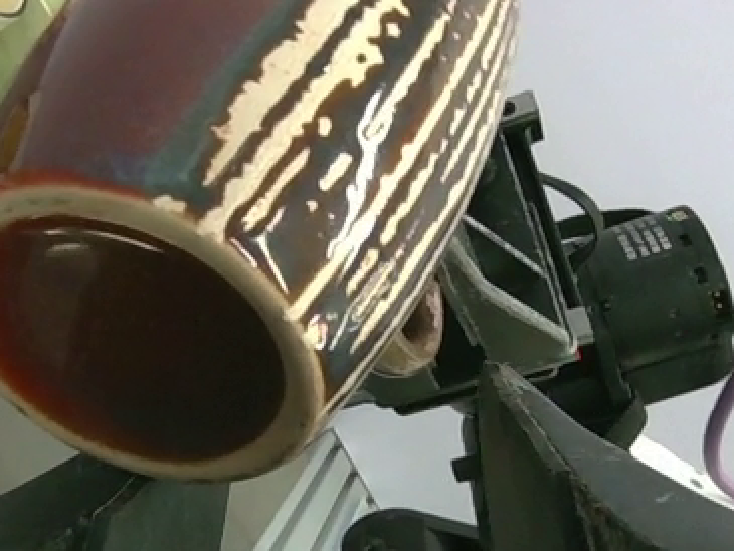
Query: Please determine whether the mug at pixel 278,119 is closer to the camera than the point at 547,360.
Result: Yes.
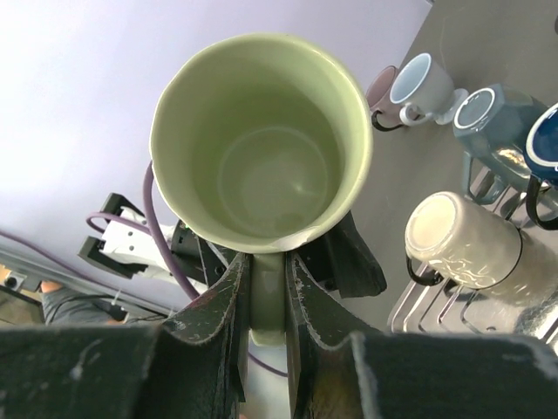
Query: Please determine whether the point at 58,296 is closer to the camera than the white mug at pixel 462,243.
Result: No.
